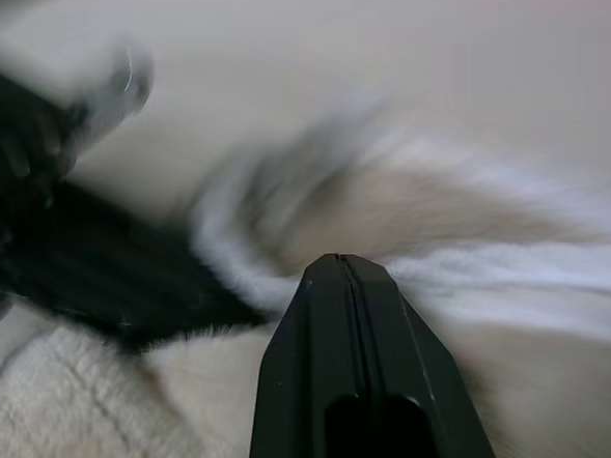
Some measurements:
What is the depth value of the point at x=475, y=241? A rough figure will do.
Approximately 9 cm
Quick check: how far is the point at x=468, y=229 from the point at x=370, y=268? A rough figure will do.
Approximately 3 cm
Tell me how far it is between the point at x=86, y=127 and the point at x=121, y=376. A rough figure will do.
Approximately 6 cm
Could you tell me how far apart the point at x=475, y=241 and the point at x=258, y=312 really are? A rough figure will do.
Approximately 5 cm
